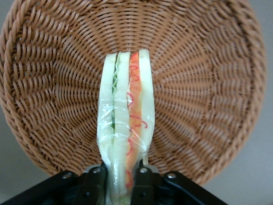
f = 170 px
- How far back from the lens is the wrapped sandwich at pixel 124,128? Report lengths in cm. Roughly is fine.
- 14 centimetres.
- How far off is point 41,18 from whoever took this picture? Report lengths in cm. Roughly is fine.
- 18 centimetres.
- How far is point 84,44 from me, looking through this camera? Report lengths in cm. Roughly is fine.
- 21 centimetres.
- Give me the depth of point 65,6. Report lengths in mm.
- 182 millimetres.
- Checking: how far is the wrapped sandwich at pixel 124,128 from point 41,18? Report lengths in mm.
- 149 millimetres.
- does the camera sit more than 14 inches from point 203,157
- No.
